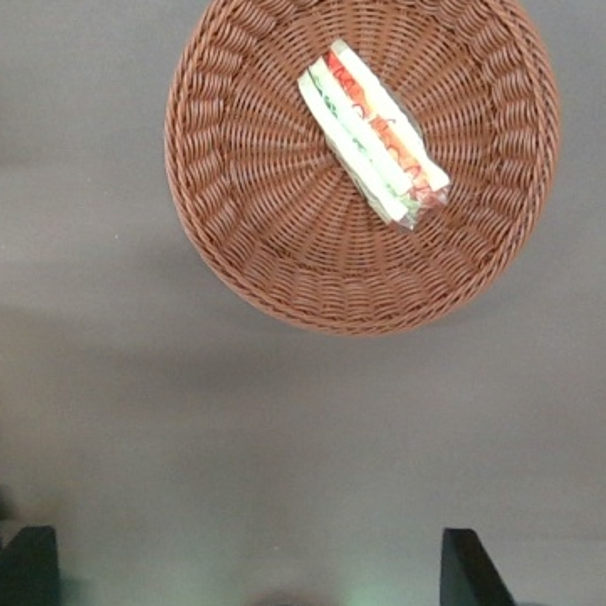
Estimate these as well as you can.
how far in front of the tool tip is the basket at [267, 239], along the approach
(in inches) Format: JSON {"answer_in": 16.0}
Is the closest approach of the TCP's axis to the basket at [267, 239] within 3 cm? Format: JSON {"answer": false}
